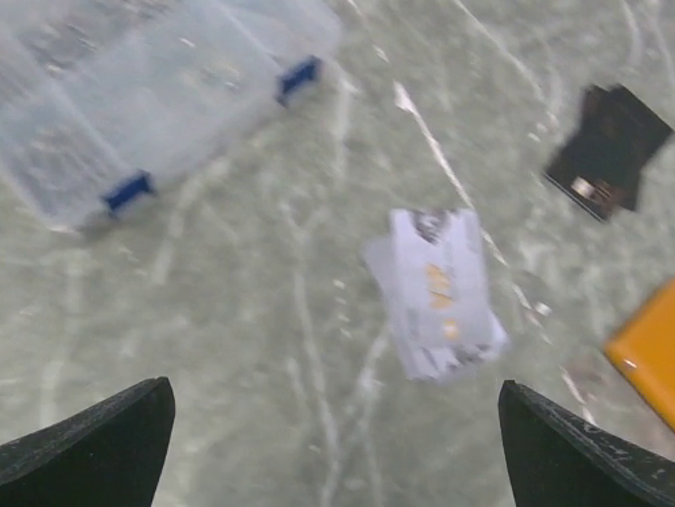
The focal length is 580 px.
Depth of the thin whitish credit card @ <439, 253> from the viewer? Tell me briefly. Roughly 346 mm.
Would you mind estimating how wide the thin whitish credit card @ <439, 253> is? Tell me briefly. That'd be about 54 mm.
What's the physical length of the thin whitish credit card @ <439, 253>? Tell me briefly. Around 84 mm long.
